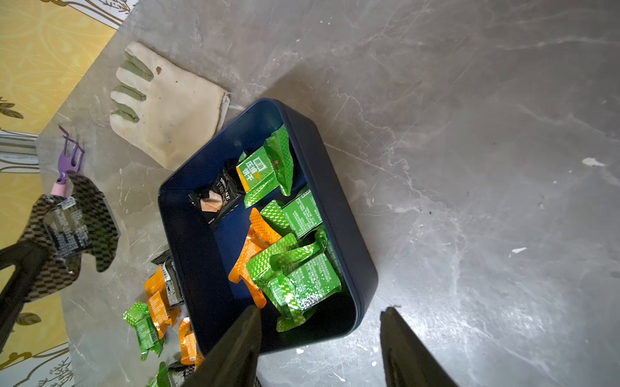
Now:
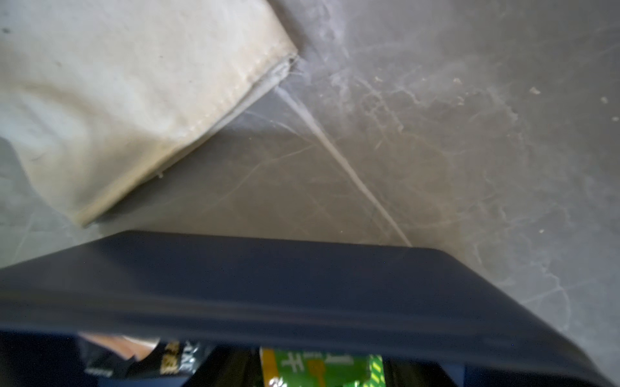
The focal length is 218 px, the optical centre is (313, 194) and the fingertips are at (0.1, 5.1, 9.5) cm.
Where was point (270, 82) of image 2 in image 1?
[226, 106]
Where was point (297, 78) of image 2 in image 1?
[233, 98]
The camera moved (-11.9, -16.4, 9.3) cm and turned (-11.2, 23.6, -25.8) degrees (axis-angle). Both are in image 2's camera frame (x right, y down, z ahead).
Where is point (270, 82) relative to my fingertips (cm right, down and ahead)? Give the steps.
Same point in image 1: (226, 106)
Lens distortion: small
Corrected for the turn = (226, 106) rotated by (11.2, -23.6, 25.8) degrees = (161, -52)
Shift in y = -52 - 82 = -134 px
Pixels from centre = -52 - 194 = -246 px
Depth = (focal length * move down - pixels from centre * move ahead) / shift = (218 * (-16.4) - (-246) * 9.3) / (-134) = (-3575.2 - (-2287.8)) / (-134) = -1287.4 / (-134) = 9.6 cm
Right of the camera ≈ -1.9 cm
Down from the camera ≈ -4.6 cm
Offset = (right, down, depth) - fingertips = (-1.9, -4.6, 9.6) - (0.1, 5.1, 9.5) = (-2.0, -9.7, 0.1) cm
Between the fingers? no
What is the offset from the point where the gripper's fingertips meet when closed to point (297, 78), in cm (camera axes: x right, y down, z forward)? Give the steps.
Same point in image 1: (233, 98)
Lens distortion: small
Corrected for the turn = (233, 98) rotated by (11.2, -23.6, 25.8) degrees = (176, -55)
Shift in y = -55 - 78 = -133 px
Pixels from centre = -55 - 194 = -249 px
Depth = (focal length * move down - pixels from centre * move ahead) / shift = (218 * (-16.4) - (-249) * 9.3) / (-133) = (-3575.2 - (-2315.7)) / (-133) = -1259.5 / (-133) = 9.5 cm
Right of the camera ≈ -0.7 cm
Down from the camera ≈ -4.7 cm
Offset = (right, down, depth) - fingertips = (-0.7, -4.7, 9.5) - (0.1, 5.1, 9.5) = (-0.8, -9.8, 0.0) cm
Between the fingers? no
